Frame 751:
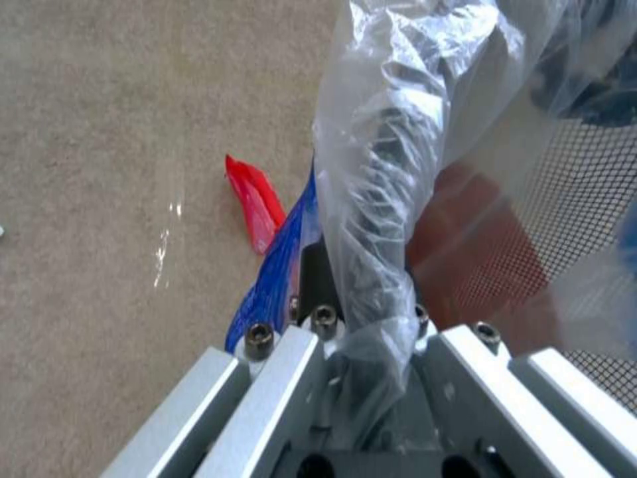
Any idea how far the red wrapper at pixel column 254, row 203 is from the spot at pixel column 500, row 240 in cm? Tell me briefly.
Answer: I get 34.5 centimeters.
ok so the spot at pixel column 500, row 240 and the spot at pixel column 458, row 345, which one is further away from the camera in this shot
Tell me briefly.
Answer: Probably the spot at pixel column 500, row 240.
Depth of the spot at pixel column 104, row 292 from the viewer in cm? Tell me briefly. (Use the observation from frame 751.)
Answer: I'd say 39.8 centimeters.
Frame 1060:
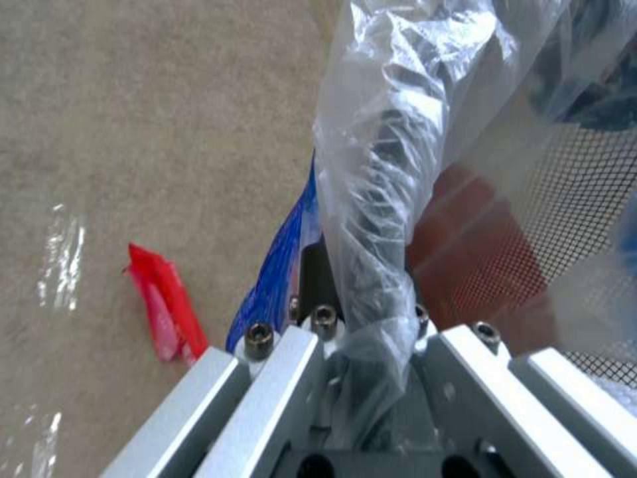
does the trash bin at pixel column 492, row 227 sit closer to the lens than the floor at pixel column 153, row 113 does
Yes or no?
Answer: yes
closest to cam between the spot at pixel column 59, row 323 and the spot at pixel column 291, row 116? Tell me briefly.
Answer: The spot at pixel column 59, row 323 is in front.
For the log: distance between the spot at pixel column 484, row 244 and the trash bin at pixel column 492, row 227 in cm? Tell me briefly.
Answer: About 1.0 centimeters apart.
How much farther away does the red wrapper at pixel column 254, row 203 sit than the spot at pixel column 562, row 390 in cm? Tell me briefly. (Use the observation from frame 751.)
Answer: 40.8 centimeters farther.
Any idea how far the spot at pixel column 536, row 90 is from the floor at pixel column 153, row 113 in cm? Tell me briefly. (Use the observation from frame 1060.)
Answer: Around 60.3 centimeters.
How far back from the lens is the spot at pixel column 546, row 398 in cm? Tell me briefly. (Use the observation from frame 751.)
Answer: 7.2 centimeters from the camera.
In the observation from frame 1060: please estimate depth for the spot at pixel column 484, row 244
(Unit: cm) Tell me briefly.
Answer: 20.7 centimeters, roughly.
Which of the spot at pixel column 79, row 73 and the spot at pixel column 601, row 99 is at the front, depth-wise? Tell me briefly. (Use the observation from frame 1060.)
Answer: The spot at pixel column 601, row 99 is closer to the camera.
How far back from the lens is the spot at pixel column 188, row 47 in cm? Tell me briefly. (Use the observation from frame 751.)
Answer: 63.0 centimeters from the camera.
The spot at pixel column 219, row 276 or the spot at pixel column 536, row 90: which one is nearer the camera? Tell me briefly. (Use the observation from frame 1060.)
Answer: The spot at pixel column 536, row 90.
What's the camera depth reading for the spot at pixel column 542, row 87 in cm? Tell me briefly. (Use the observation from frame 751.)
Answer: I'd say 14.9 centimeters.
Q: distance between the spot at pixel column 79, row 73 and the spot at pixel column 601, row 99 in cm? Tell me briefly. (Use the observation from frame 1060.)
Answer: I'd say 71.8 centimeters.
